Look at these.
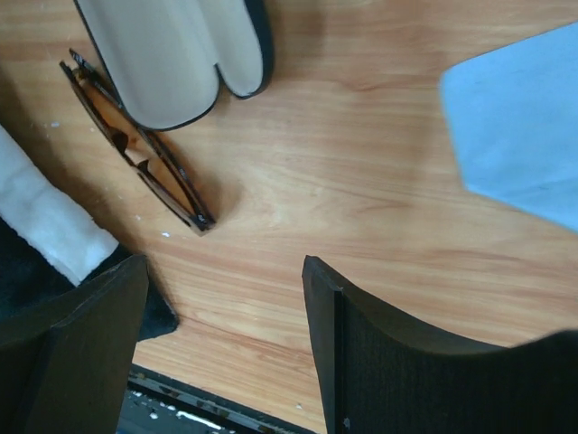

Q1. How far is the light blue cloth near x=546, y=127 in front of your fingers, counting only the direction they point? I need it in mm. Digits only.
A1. 67

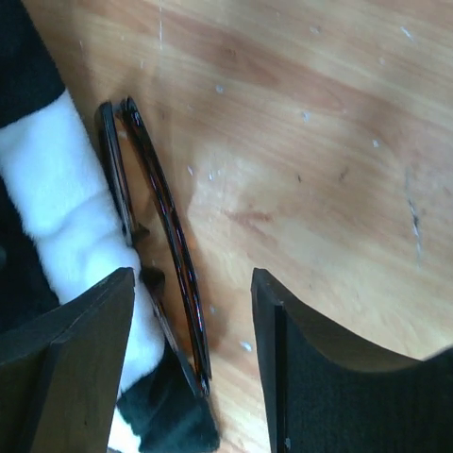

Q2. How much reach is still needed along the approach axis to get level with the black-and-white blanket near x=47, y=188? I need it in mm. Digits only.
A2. 44

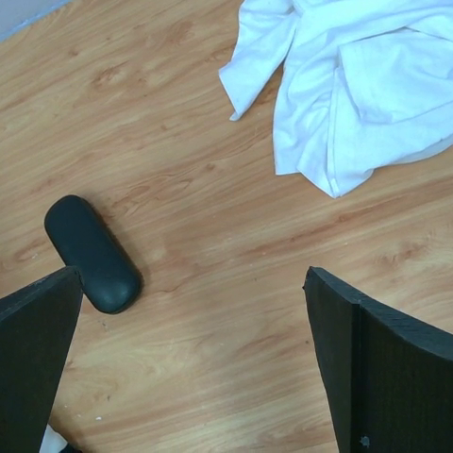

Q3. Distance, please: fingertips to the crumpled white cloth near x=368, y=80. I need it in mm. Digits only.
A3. 315

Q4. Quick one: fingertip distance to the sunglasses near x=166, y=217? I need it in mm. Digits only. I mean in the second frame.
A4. 62

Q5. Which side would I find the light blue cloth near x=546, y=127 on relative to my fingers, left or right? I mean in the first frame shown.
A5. right

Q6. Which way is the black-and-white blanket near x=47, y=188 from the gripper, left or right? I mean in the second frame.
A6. left

